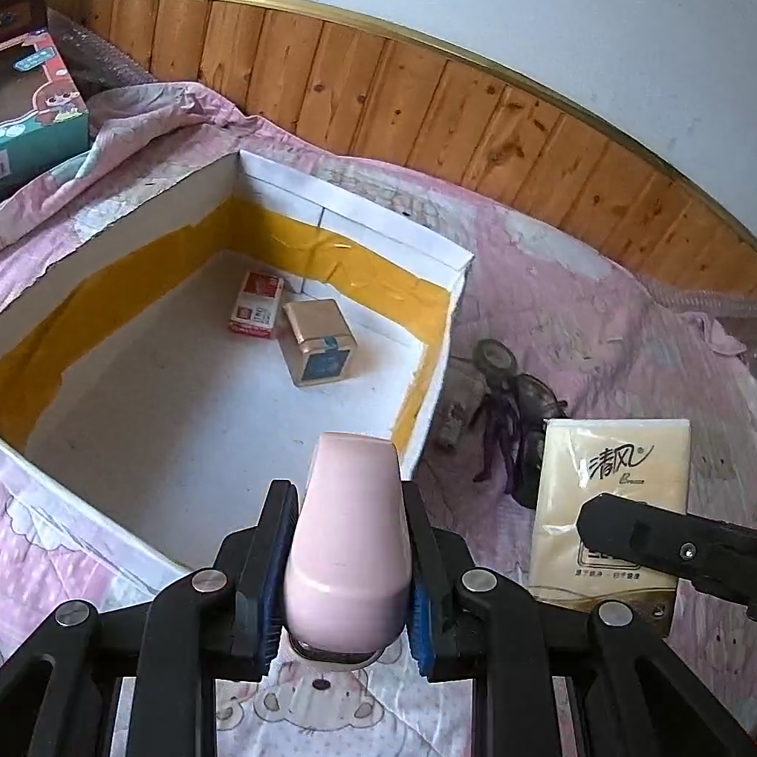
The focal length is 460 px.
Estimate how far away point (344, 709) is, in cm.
22.8
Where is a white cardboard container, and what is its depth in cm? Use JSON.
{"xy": [158, 443], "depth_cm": 30.8}
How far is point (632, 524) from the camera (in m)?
0.113
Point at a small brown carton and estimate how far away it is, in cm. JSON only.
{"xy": [315, 336], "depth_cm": 34.7}
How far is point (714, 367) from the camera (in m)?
0.637
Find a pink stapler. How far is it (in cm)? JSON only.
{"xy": [348, 574], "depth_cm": 7.5}
